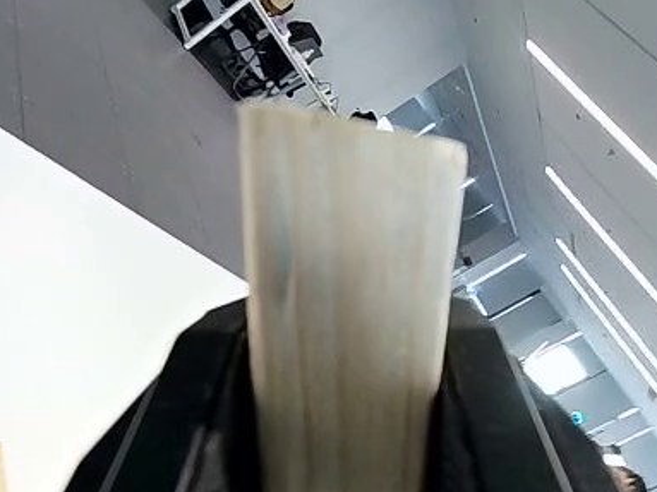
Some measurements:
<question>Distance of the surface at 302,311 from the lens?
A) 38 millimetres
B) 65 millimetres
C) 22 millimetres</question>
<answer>B</answer>
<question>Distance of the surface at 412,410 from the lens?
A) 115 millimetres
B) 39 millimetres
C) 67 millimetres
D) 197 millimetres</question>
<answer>C</answer>
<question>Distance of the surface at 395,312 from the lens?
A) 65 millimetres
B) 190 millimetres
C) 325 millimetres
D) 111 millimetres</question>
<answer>A</answer>
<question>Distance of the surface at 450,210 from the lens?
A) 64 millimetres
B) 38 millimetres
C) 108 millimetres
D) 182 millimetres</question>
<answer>A</answer>
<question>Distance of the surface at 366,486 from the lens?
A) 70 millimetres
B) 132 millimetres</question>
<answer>A</answer>
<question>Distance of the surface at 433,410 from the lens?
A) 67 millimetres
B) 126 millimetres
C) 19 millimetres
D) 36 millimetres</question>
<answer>A</answer>
